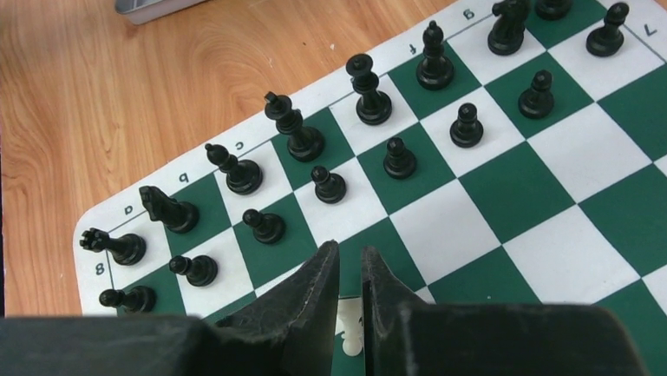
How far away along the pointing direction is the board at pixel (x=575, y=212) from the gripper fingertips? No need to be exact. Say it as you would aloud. Two centimetres.
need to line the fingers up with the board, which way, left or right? Right.
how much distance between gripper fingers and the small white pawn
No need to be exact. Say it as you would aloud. Three centimetres.
